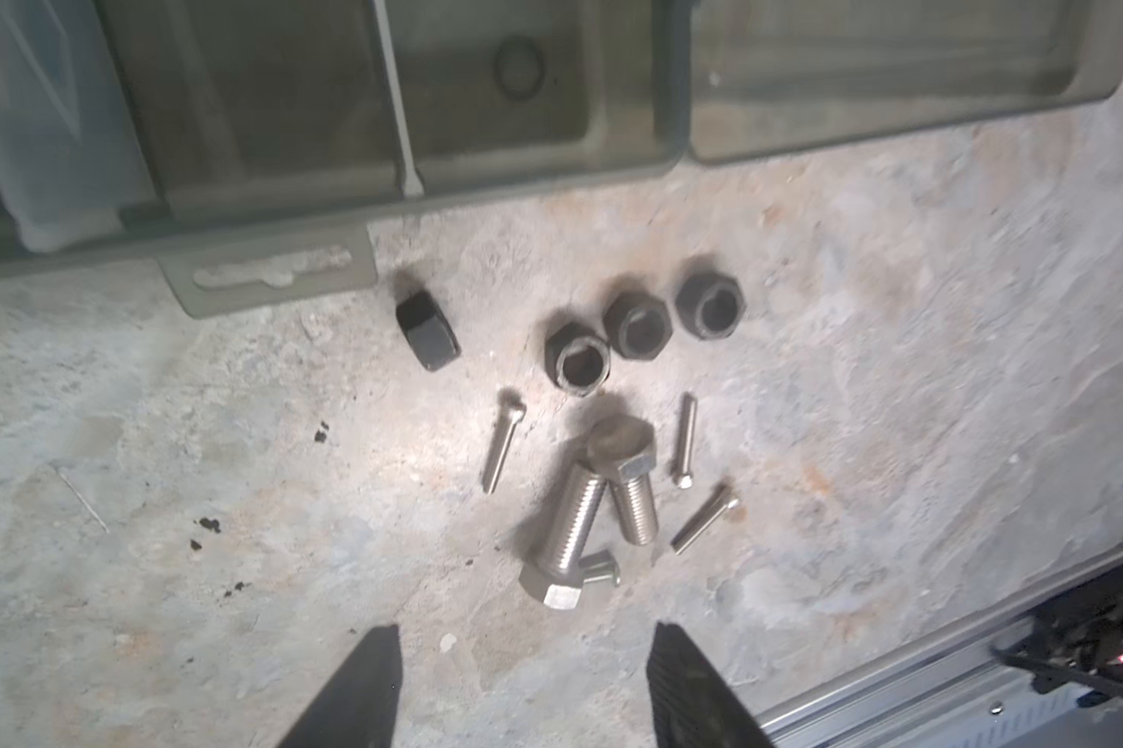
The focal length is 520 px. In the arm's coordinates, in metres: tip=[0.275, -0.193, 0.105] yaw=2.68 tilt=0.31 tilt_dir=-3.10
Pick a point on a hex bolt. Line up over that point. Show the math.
Hex bolt: at (723, 500)
Where the gripper would land: (453, 411)
Gap right in the picture ≈ 0.114 m
Gap up in the picture ≈ -0.052 m
Picture right, in the arm's axes = (cos(yaw), sin(yaw)) = (cos(2.68), sin(2.68)) = (-0.895, 0.445)
Picture up, in the arm's axes = (-sin(yaw), cos(yaw)) = (-0.445, -0.895)
Move = gap right · picture right + gap up · picture up = 0.114 · (-0.895, 0.445) + (-0.052) · (-0.445, -0.895) = (-0.079, 0.097) m
New position = tip + move = (0.275, -0.193) + (-0.079, 0.097) = (0.196, -0.096) m
Length of the move = √((-0.079)² + 0.097²) = 0.125 m
Lined up already (within 0.02 m)? 0.125 ≥ 0.02, so no
